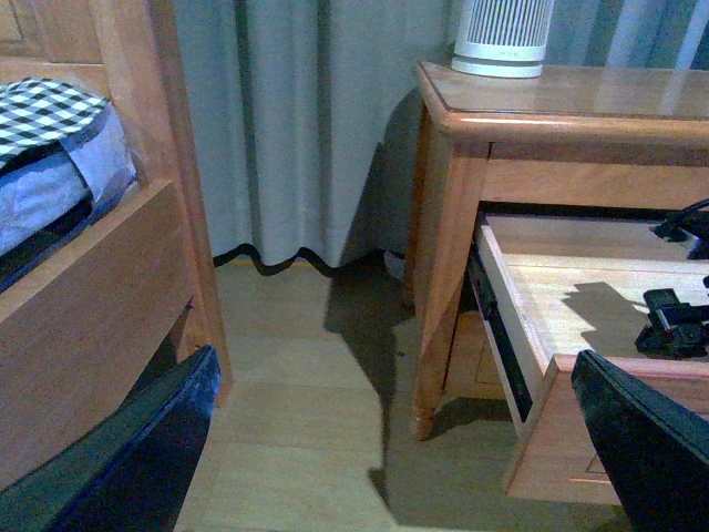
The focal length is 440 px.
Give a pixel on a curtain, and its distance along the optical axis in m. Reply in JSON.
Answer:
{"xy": [289, 123], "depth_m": 0.855}

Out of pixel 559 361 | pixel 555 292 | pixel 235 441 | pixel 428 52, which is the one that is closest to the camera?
pixel 559 361

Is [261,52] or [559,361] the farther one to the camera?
[261,52]

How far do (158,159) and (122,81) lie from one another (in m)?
0.082

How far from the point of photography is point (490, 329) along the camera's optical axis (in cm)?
36.8

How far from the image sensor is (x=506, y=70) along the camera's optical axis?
1.950 ft

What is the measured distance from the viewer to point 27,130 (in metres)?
0.329

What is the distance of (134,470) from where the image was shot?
2.69 inches

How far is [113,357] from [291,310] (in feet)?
1.677

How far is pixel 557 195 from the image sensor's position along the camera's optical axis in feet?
1.465

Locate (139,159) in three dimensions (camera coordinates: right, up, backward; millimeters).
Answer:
(-233, 123, -476)

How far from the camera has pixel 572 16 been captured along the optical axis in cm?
75.5

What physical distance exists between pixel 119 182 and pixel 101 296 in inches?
4.90

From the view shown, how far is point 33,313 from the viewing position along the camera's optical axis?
291 mm

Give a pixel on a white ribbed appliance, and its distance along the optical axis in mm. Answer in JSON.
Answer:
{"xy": [504, 38], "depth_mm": 570}

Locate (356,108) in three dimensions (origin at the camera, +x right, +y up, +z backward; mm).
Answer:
(4, 307, -825)

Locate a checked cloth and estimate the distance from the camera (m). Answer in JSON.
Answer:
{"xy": [44, 111], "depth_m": 0.356}

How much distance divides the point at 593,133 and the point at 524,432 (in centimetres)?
29.1

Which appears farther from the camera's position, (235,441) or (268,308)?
(268,308)

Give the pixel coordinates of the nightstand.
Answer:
[532,111]

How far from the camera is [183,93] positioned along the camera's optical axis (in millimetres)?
493

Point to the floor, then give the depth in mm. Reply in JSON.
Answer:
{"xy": [300, 444], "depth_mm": 640}
